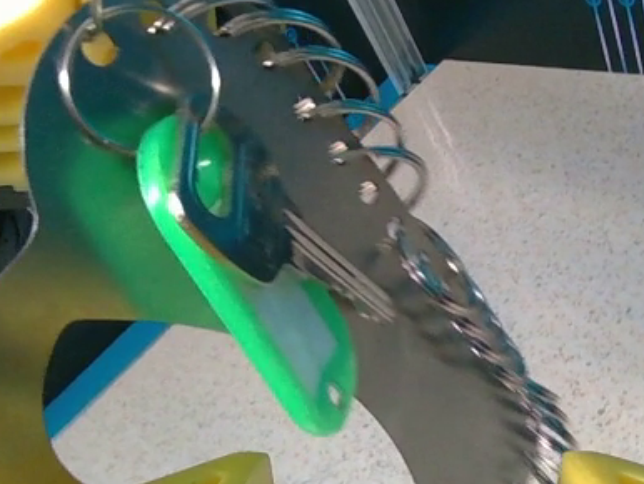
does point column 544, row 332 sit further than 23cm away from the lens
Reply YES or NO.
YES
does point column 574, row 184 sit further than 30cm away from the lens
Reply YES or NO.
YES
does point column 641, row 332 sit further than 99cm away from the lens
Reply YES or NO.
NO
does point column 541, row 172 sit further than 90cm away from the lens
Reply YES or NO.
NO
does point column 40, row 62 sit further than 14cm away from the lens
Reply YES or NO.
NO
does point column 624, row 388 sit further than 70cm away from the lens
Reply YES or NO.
NO
